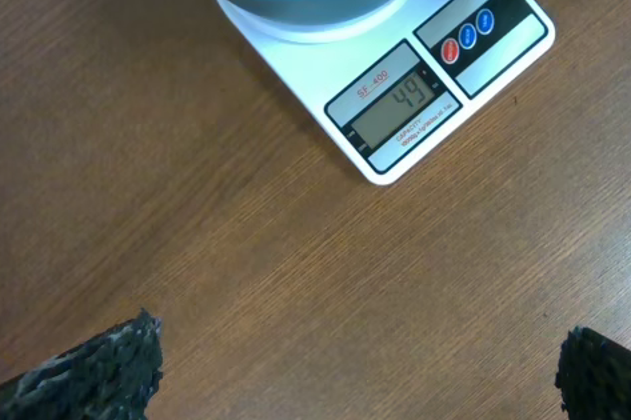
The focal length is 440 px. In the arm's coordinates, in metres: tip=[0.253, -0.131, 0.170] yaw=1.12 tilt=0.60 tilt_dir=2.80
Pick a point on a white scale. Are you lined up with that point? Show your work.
White scale: pixel (391, 74)
Spot straight below the gripper: (387, 286)
Offset right in the picture ≈ 0.002 m
Offset up in the picture ≈ 0.131 m
Picture right, in the arm's axes = (cos(yaw), sin(yaw)) = (cos(1.12), sin(1.12)) = (0.436, 0.900)
Picture up, in the arm's axes = (-sin(yaw), cos(yaw)) = (-0.900, 0.436)
Move = offset right × picture right + offset up × picture up = 0.002 × (0.436, 0.900) + 0.131 × (-0.900, 0.436) = (-0.117, 0.059) m
Goal = tip + move = (0.253, -0.131) + (-0.117, 0.059) = (0.136, -0.072) m
Distance to move = √((-0.117)² + 0.059²) = 0.131 m
Lined up (within 0.02 m)? 0.131 ≥ 0.02, so no
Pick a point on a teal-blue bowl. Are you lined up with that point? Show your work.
Teal-blue bowl: pixel (335, 6)
Spot straight below the gripper: (387, 286)
Offset right in the picture ≈ -0.023 m
Offset up in the picture ≈ 0.139 m
Picture right, in the arm's axes = (cos(yaw), sin(yaw)) = (cos(1.12), sin(1.12)) = (0.436, 0.900)
Picture up, in the arm's axes = (-sin(yaw), cos(yaw)) = (-0.900, 0.436)
Move = offset right × picture right + offset up × picture up = -0.023 × (0.436, 0.900) + 0.139 × (-0.900, 0.436) = (-0.135, 0.040) m
Goal = tip + move = (0.253, -0.131) + (-0.135, 0.040) = (0.118, -0.091) m
Distance to move = √((-0.135)² + 0.040²) = 0.141 m
Lined up (within 0.02 m)? 0.141 ≥ 0.02, so no
